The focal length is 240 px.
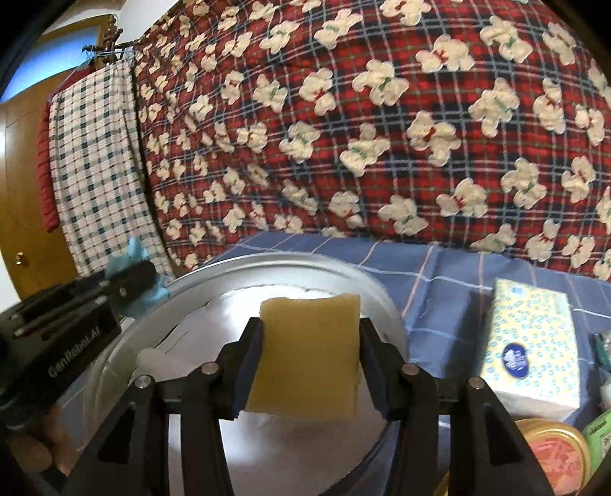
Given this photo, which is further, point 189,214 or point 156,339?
point 189,214

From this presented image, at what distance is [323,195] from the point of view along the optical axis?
396 millimetres

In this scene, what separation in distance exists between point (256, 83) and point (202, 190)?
363mm

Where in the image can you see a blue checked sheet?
(439, 275)

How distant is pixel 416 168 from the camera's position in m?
0.28

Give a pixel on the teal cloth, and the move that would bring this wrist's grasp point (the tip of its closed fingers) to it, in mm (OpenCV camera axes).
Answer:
[130, 252], offset (-131, -44, 5)

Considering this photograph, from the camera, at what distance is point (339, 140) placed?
1.039 feet

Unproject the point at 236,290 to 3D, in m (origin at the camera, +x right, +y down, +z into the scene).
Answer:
(-0.091, 0.034, 0.287)

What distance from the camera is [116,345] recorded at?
17.6 centimetres

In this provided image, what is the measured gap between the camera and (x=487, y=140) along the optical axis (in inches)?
8.04

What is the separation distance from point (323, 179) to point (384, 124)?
0.459 ft

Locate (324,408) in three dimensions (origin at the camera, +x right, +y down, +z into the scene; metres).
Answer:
(0.007, 0.066, 0.091)

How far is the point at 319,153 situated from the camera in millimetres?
345

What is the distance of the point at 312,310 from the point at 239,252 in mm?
371

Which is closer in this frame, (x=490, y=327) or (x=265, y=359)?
(x=265, y=359)

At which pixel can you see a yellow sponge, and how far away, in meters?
[309, 355], 0.104 meters

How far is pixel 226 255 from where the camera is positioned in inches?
17.67

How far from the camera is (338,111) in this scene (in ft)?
0.94

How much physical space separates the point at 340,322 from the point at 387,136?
0.28 meters

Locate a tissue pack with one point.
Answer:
(530,343)

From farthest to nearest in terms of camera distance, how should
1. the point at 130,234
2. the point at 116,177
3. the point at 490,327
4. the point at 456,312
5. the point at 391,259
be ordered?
the point at 130,234
the point at 116,177
the point at 391,259
the point at 456,312
the point at 490,327
